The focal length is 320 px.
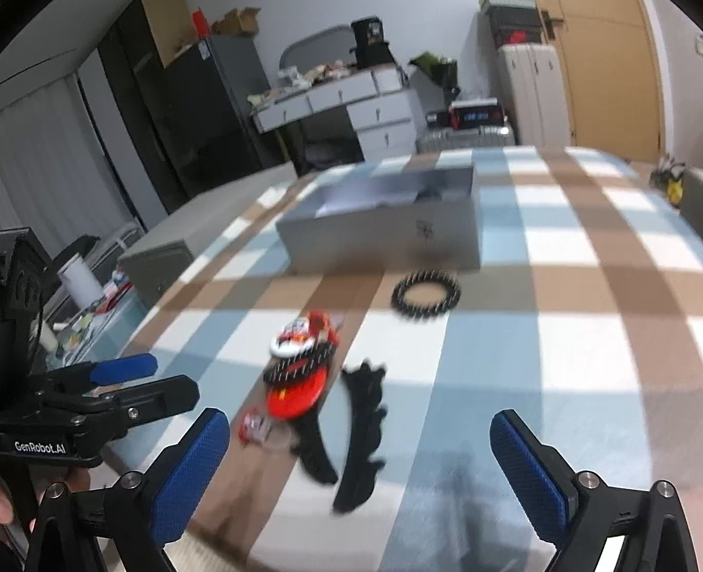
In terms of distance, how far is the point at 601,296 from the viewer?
17.9 centimetres

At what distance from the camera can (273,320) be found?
280mm

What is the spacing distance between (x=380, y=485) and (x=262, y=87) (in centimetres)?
251.1

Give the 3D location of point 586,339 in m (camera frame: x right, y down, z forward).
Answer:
(0.148, 0.030, 0.157)

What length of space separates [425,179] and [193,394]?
28.4 centimetres

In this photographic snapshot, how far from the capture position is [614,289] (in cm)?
17.9

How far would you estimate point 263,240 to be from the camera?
460mm

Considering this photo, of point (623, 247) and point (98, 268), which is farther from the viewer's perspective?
point (98, 268)

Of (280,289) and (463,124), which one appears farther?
(463,124)

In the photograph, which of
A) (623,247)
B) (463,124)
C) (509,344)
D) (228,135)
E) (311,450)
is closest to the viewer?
(311,450)

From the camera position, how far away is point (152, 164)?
2306 millimetres

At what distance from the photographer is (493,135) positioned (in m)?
1.208

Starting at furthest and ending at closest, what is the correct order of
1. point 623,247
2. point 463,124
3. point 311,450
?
1. point 463,124
2. point 623,247
3. point 311,450

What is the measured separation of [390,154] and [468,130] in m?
0.547

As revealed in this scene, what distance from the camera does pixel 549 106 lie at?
115.4cm

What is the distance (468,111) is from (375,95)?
0.553 metres

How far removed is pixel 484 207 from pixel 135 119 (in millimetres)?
3013

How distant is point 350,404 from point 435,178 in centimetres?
23.8

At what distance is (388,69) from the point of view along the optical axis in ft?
4.630

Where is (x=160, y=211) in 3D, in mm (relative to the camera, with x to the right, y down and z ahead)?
(-1865, -776, 2651)

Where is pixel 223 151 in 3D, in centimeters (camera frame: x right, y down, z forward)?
(-90.4, -97.2, 197.8)

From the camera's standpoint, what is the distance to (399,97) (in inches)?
58.07

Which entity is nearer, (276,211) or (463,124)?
(276,211)
